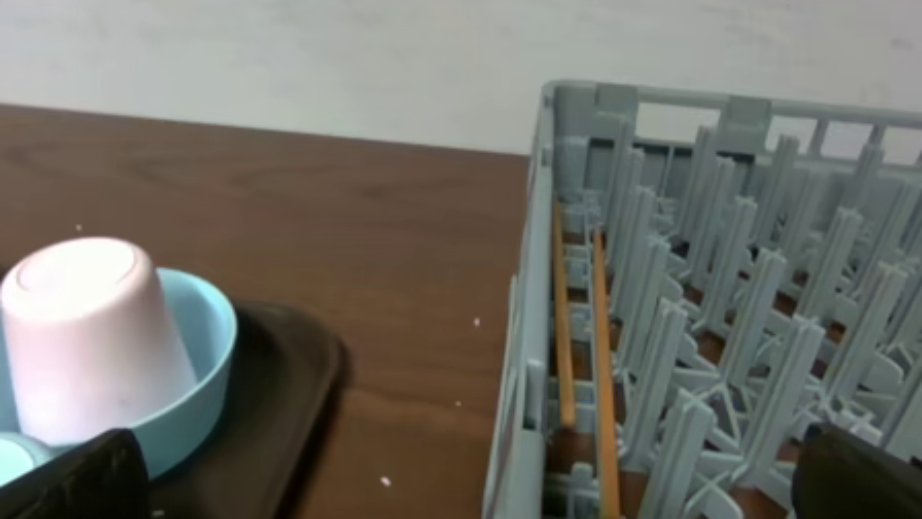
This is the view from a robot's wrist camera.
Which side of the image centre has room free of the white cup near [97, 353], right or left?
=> Right
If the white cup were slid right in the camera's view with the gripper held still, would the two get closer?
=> Yes
